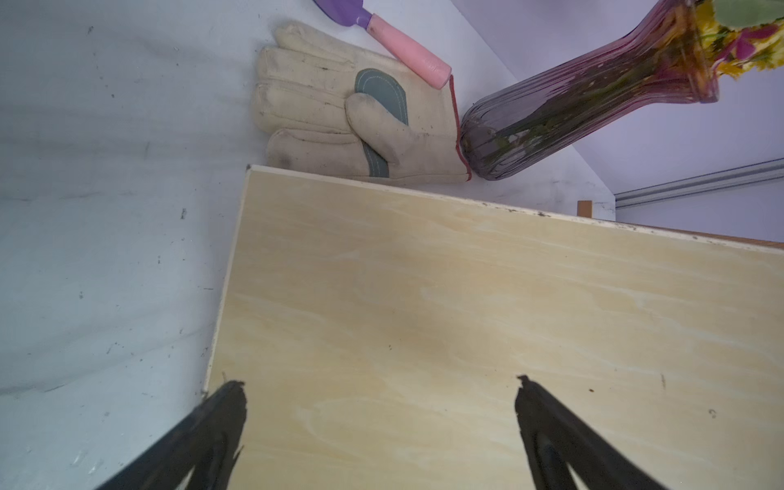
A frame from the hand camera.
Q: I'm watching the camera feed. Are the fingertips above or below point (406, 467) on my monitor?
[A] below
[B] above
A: B
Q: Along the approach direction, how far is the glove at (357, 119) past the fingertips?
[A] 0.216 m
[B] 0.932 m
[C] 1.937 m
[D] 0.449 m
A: A
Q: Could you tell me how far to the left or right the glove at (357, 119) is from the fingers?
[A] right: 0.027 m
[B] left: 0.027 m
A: B
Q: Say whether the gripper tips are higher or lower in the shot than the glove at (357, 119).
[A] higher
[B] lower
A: B
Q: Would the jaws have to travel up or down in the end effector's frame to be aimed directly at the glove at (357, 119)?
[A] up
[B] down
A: A
